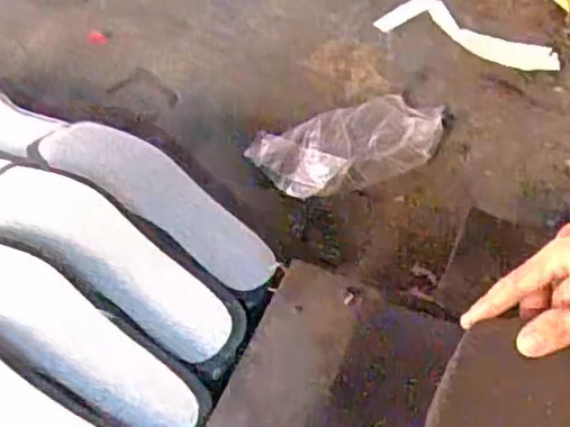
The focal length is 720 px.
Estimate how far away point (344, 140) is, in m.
0.702
